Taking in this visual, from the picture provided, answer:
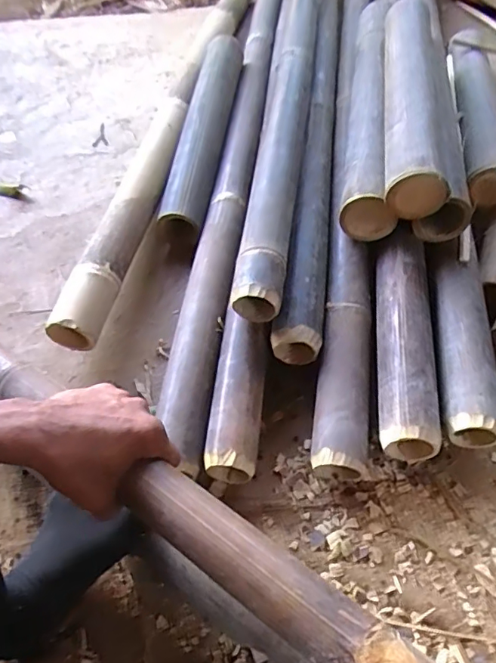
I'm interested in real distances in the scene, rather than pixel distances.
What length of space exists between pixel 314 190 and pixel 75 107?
24.37 inches

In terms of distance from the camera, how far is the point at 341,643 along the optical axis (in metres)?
0.320

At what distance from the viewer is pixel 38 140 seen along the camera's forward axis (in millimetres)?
1021

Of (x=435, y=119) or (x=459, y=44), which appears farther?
(x=459, y=44)

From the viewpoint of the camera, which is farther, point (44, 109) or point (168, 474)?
point (44, 109)

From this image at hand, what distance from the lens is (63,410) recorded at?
38.5 centimetres

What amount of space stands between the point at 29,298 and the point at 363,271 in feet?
1.719

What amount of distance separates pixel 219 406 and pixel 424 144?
429mm

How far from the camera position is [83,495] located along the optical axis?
38.4 cm

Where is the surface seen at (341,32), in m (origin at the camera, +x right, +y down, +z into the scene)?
(0.216, -0.690, 1.182)

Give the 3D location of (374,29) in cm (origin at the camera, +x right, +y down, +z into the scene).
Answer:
(23.7, -56.9, 96.4)

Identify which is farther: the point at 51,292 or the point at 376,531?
the point at 51,292

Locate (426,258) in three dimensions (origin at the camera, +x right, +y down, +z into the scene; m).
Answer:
(0.265, -0.109, 0.755)

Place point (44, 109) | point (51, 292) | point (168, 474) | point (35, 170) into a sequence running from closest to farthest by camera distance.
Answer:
point (168, 474) < point (51, 292) < point (35, 170) < point (44, 109)

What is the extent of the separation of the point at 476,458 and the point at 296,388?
243 mm

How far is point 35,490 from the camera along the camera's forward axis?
0.613m

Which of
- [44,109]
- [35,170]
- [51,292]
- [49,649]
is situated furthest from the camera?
[44,109]

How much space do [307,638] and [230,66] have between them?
39.71 inches

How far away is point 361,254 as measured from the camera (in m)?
0.759

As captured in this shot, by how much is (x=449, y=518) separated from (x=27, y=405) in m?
0.492

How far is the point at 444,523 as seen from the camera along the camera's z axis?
1.949 ft

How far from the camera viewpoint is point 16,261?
2.743 ft

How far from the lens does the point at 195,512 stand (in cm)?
37.7
